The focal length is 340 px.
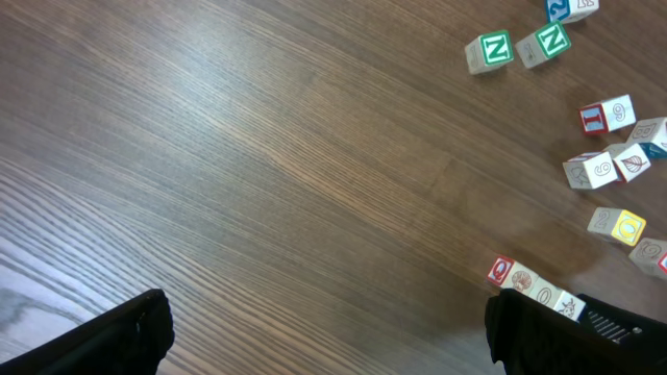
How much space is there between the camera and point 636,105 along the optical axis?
368mm

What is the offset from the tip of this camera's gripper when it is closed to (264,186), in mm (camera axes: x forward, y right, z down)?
(241, -68, -35)

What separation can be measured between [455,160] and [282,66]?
0.659ft

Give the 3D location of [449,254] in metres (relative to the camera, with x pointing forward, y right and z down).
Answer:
(0.355, 0.122, 0.070)

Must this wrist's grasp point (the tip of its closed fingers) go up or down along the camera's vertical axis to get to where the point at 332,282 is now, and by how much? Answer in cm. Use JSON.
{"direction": "down", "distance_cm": 6.3}

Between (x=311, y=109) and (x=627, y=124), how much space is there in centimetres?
31.7

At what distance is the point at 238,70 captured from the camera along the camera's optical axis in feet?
1.08

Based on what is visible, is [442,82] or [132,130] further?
[442,82]

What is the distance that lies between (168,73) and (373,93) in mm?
202

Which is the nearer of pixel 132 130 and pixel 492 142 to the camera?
pixel 132 130

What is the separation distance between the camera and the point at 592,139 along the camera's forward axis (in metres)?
0.36

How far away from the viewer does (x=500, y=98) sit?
13.95 inches

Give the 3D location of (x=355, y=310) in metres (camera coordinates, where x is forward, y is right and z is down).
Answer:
(0.348, 0.023, 0.126)

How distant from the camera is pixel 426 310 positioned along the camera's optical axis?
35.4cm

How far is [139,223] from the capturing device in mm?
327

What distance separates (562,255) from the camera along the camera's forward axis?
365mm

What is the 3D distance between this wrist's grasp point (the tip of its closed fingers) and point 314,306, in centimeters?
26.4

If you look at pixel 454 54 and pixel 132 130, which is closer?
pixel 132 130

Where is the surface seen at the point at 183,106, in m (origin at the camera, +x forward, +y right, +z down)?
(0.327, -0.145, -0.079)

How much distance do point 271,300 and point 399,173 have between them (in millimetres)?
183

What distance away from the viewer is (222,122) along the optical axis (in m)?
0.33

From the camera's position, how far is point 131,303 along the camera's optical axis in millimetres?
82

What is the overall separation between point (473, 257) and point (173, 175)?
31.7cm

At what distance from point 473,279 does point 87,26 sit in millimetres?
459

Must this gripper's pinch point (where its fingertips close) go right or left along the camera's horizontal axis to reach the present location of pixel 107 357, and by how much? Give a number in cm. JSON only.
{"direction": "left", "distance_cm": 4.7}
